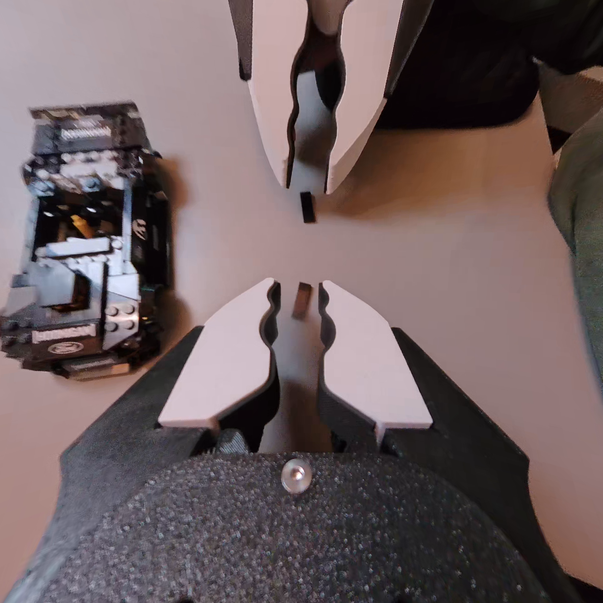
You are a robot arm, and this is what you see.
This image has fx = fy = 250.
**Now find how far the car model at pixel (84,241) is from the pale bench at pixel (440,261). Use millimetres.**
about 222 mm

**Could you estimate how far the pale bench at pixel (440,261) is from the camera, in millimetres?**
about 178 mm

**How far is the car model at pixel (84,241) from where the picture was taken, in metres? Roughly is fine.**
about 0.14 m

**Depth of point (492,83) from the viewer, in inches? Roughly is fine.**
about 8 in

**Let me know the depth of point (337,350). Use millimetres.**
about 84 mm

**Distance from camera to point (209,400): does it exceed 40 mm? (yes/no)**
yes

